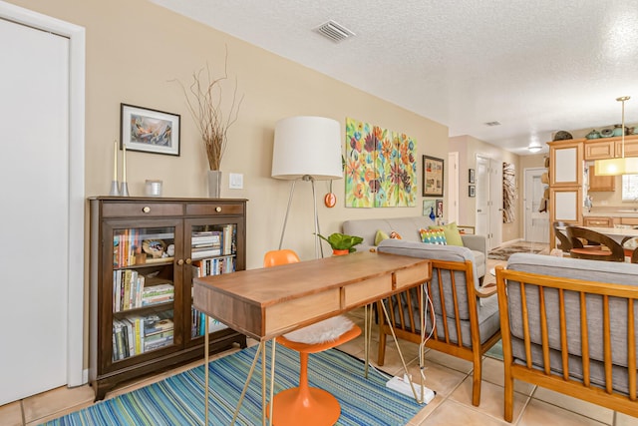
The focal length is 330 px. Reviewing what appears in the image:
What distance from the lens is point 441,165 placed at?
544 cm

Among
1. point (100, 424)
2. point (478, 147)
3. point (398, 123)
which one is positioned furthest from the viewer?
point (478, 147)

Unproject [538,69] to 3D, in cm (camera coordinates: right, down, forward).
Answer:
(223, -146, 332)

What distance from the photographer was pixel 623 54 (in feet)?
9.77

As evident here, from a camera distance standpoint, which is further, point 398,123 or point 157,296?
point 398,123

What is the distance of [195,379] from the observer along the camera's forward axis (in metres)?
2.04

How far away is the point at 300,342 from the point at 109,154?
5.56 ft

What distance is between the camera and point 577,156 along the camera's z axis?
5656 millimetres

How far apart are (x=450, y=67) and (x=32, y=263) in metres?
3.69

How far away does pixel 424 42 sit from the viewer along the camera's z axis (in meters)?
2.76

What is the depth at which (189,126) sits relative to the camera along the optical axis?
247cm

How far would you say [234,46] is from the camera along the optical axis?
2.73 metres

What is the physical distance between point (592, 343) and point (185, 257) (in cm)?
218

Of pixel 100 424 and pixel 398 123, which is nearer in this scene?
pixel 100 424

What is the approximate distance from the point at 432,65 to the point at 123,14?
263cm

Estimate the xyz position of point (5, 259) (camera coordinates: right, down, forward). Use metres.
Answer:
(-1.73, 0.26, 1.80)

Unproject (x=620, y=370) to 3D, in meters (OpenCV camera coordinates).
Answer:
(1.25, 0.65, 1.36)

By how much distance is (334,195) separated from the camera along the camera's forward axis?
3.61m

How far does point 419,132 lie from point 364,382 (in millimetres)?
3910

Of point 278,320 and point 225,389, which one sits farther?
point 225,389

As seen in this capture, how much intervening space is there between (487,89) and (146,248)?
3.96m

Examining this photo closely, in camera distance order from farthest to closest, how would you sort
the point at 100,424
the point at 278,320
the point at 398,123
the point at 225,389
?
1. the point at 398,123
2. the point at 225,389
3. the point at 100,424
4. the point at 278,320

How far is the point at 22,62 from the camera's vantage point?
1.84 m
